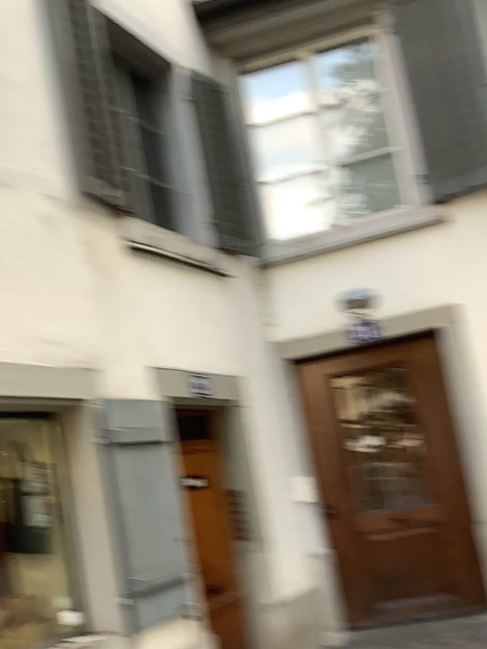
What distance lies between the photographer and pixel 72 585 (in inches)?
183

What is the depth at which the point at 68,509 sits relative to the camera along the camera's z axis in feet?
15.3

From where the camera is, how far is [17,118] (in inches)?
183

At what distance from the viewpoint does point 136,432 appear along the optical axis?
4.80 metres

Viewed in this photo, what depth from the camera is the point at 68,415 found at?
466 cm
